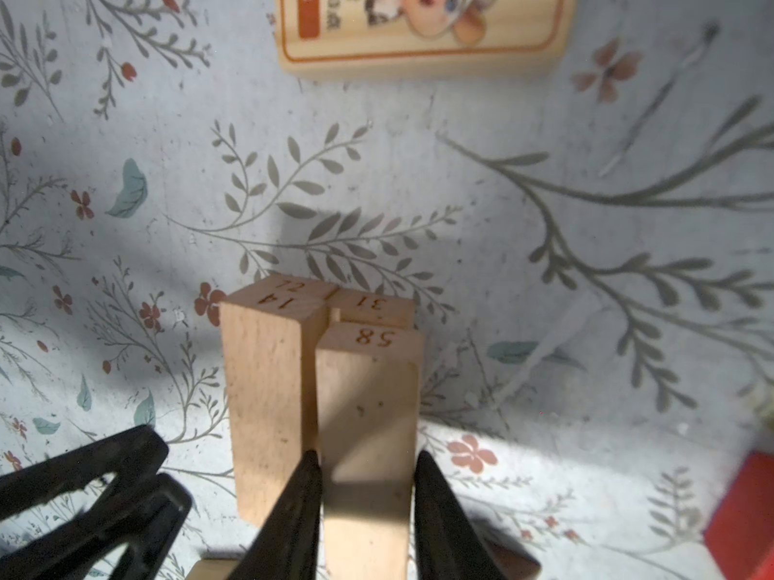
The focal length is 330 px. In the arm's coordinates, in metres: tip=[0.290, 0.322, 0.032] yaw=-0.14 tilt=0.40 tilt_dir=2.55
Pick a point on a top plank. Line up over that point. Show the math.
Top plank: pixel (367, 401)
Spot straight below the gripper: (364, 469)
Offset right in the image ≈ 0.004 m
Offset up in the image ≈ 0.029 m
Image right, in the arm's axes = (cos(yaw), sin(yaw)) = (cos(-0.14), sin(-0.14)) = (0.990, -0.140)
Image up, in the arm's axes = (-sin(yaw), cos(yaw)) = (0.140, 0.990)
Move = offset right × image right + offset up × image up = 0.004 × (0.990, -0.140) + 0.029 × (0.140, 0.990) = (0.008, 0.028) m
Target = tip + move = (0.290, 0.322) + (0.008, 0.028) = (0.298, 0.350) m
Distance to move = √(0.008² + 0.028²) = 0.029 m
Lined up to begin with (within 0.02 m)? 0.029 ≥ 0.02, so no
